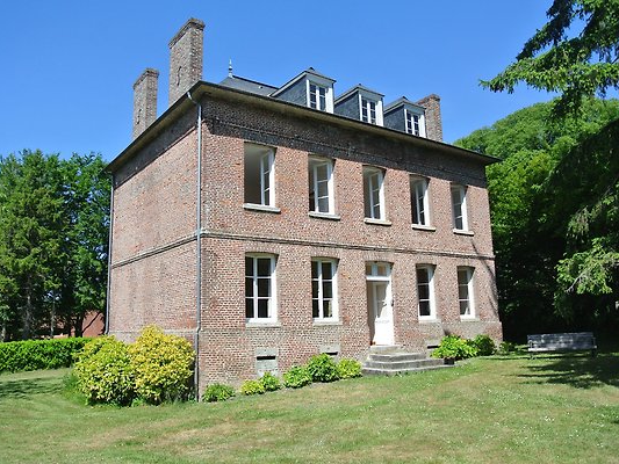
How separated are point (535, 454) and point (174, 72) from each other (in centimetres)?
1445

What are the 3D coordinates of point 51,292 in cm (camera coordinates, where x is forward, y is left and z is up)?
(3151, 1539, -364)

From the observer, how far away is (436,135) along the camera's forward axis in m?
21.1

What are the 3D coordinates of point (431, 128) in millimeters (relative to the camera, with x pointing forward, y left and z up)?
(21203, -4886, 4166)

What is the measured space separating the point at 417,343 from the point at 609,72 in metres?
9.95

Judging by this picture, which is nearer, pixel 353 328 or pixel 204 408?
pixel 204 408

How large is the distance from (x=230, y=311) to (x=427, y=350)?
23.9ft

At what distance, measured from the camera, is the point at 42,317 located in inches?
1275

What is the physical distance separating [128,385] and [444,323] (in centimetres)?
1052

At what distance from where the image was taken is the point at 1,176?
32126mm

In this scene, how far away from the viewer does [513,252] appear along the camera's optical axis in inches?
961

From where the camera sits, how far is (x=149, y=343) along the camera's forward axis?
11910 mm

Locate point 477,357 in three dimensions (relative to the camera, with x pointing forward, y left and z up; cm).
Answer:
(1727, -549, -411)

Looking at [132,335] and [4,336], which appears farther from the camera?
[4,336]

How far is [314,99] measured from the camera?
16.4 metres

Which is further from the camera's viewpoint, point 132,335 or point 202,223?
point 132,335

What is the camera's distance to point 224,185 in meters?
13.6

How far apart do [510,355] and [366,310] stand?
218 inches

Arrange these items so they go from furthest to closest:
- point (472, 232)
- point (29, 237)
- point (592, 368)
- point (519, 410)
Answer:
point (29, 237), point (472, 232), point (592, 368), point (519, 410)

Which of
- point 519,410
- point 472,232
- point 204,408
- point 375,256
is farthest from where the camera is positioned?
point 472,232

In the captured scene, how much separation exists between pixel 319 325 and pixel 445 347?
4876 millimetres

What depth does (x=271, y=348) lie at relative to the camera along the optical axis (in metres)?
13.4

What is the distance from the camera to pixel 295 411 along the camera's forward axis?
32.5ft
